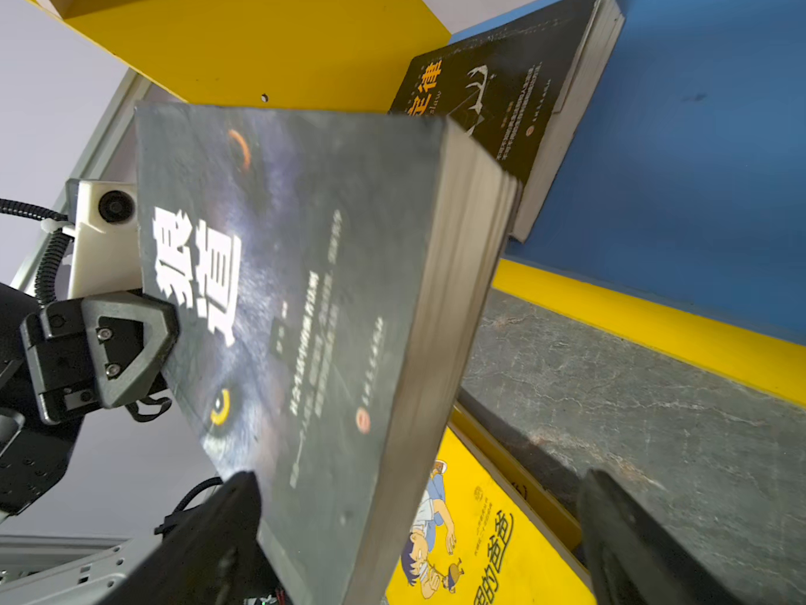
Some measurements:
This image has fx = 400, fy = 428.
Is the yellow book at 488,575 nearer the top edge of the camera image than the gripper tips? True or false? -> false
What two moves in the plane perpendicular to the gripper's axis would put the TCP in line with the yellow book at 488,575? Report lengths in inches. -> 2 inches right, then 8 inches down
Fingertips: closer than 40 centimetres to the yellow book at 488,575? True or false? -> true
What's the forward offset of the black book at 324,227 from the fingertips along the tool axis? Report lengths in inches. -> 2 inches
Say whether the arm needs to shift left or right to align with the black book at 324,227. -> left
